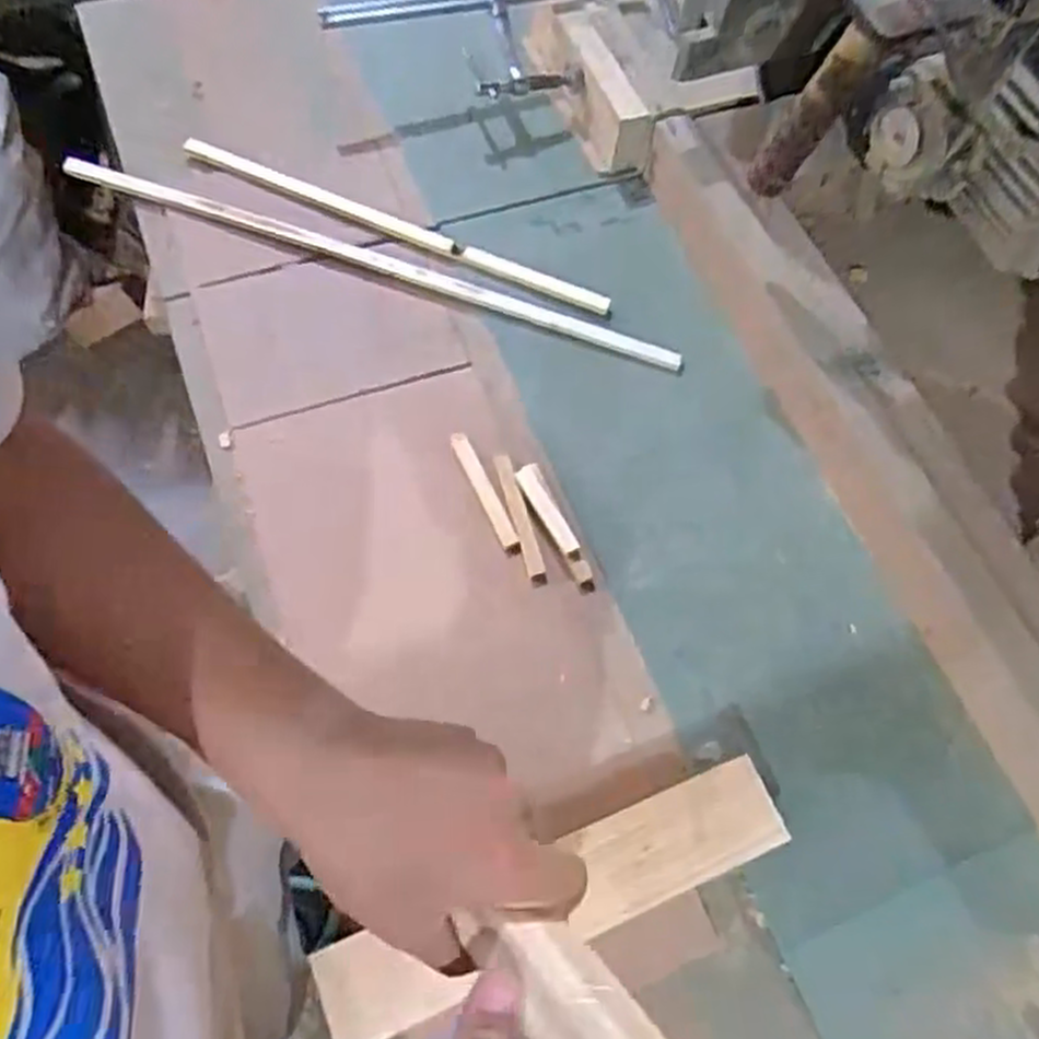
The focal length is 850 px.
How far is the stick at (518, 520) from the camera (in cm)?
67.3
